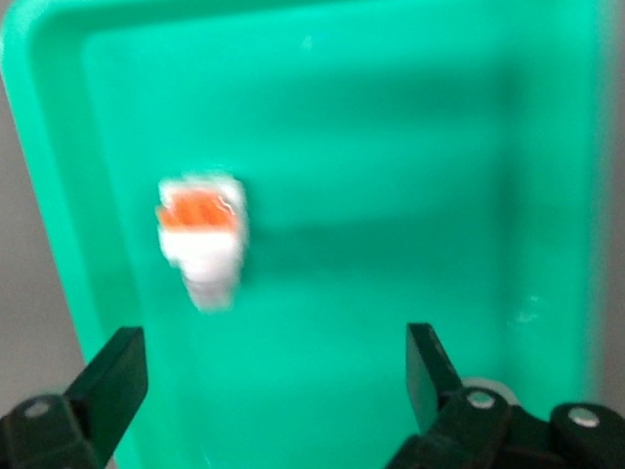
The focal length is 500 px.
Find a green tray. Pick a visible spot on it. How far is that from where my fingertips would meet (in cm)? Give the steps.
Where the fingertips would meet: pixel (277, 362), depth ≈ 16.4 cm
Green tray: pixel (399, 90), depth ≈ 24.5 cm
Forward = object depth − fingertip depth = 24.5 − 16.4 = 8.1 cm
Right of the fingertips ≈ 5.4 cm
Down from the fingertips ≈ -10.3 cm
Distance = √(forward² + right² + down²) = √(8.1² + 5.4² + (-10.3)²) = 14.2 cm
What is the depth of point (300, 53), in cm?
24.2
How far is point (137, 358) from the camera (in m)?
0.15
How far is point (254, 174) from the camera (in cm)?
26.1
